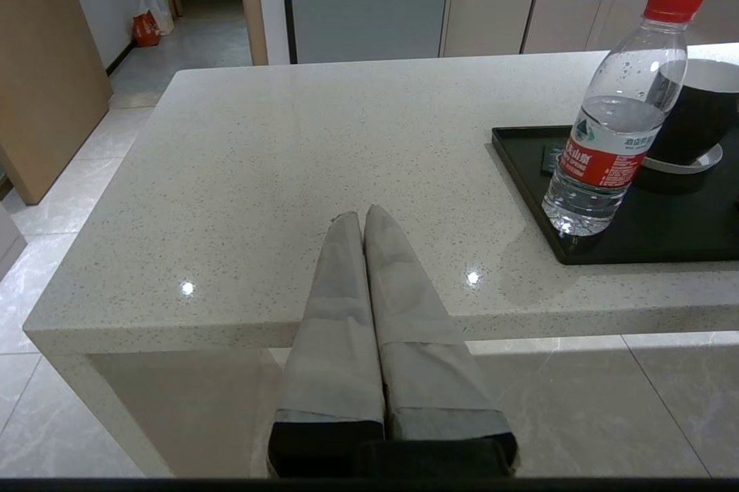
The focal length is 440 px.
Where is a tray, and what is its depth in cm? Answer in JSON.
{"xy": [668, 227], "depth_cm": 44.6}
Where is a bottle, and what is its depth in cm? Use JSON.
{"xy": [631, 93], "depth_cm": 34.5}
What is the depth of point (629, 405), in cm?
117.9
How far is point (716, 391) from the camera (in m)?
1.19
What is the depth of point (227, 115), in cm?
67.7
